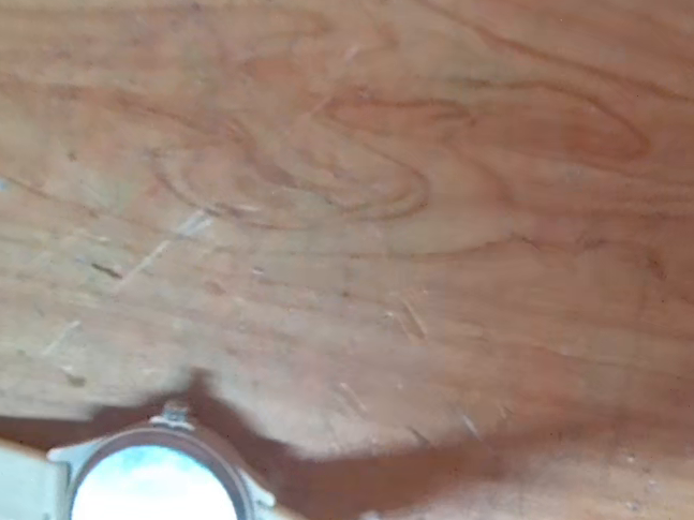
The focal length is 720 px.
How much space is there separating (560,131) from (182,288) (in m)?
0.070

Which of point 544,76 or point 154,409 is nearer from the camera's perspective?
point 544,76

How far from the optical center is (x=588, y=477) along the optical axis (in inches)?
4.91

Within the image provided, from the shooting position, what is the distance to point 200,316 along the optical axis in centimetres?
13.6

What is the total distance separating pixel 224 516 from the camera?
131mm

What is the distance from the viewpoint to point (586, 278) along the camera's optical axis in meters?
0.121

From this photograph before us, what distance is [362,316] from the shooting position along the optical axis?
0.426 ft

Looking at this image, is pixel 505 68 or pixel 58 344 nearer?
pixel 505 68

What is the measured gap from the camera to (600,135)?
118mm

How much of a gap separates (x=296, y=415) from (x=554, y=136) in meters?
0.065

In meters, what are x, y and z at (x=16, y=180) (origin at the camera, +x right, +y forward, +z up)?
(-0.053, 0.139, 0.011)

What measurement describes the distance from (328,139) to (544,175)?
37 millimetres

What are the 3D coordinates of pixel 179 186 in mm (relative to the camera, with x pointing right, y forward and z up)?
(-26, 134, 11)

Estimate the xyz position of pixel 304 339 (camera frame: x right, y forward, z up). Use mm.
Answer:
(-6, 132, -13)

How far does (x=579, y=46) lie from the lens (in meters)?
0.117

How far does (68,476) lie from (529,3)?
112mm

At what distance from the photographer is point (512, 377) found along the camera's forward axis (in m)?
0.126

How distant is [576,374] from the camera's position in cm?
12.3

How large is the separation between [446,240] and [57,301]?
69 mm
